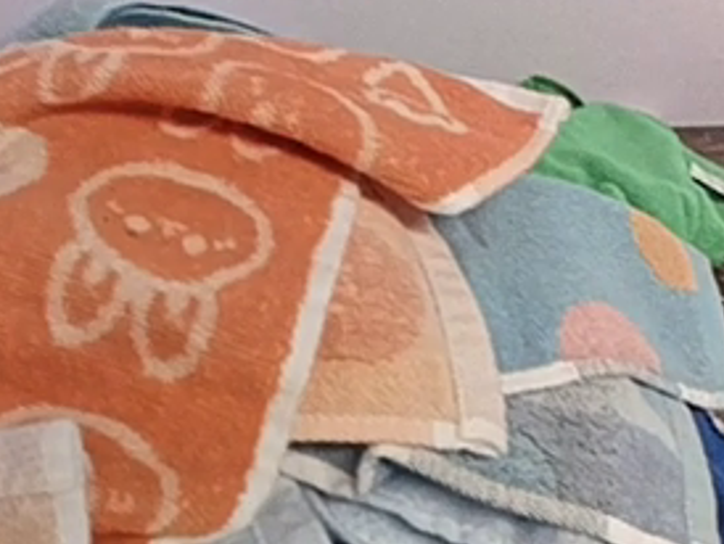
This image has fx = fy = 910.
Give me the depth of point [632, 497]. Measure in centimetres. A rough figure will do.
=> around 23 centimetres
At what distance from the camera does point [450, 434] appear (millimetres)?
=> around 216 millimetres
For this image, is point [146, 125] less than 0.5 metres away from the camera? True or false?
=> true
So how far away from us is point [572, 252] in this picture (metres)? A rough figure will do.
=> around 0.29 metres
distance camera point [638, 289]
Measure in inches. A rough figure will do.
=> around 12 inches
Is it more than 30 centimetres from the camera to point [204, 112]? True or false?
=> false
